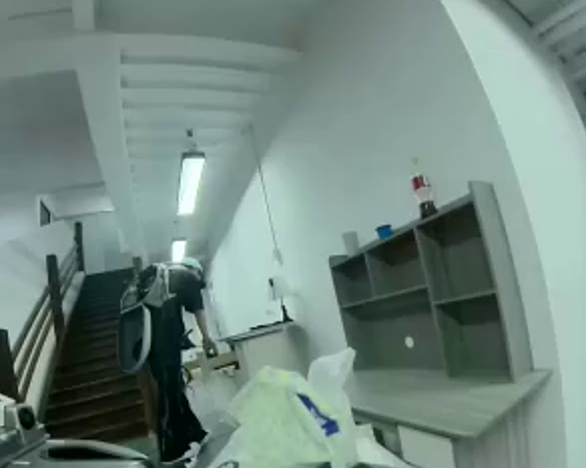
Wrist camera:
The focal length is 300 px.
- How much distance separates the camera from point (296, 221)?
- The depth is 216.6 centimeters.
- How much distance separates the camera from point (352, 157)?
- The depth is 152.5 centimeters.
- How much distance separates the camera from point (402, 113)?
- The depth is 119.5 centimeters.
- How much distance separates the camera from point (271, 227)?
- The depth is 260.3 centimeters.
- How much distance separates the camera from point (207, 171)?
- The depth is 359.8 centimeters.
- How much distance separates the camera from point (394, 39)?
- The depth is 121.2 centimeters.
